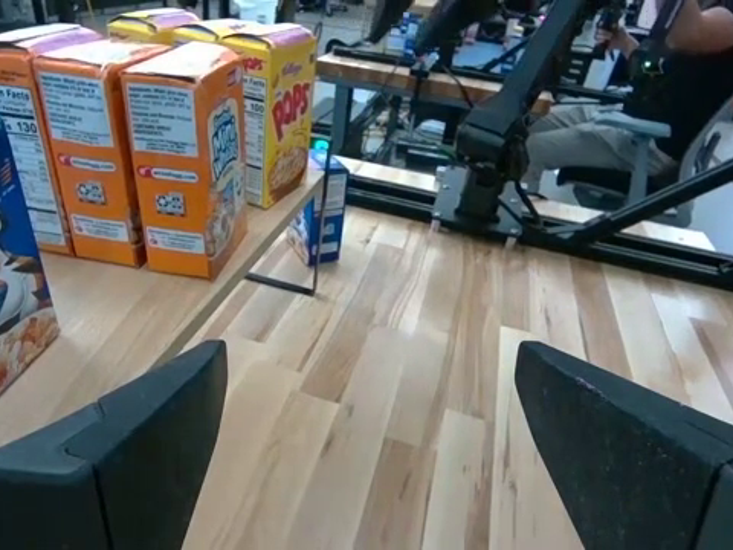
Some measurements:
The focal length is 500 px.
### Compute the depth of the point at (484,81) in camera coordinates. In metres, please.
1.685

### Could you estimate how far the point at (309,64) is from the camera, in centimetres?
38.4

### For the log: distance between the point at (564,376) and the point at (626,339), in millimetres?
543

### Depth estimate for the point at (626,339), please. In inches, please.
22.4

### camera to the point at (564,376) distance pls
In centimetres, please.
9.1

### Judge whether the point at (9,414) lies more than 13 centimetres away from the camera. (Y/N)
Y.

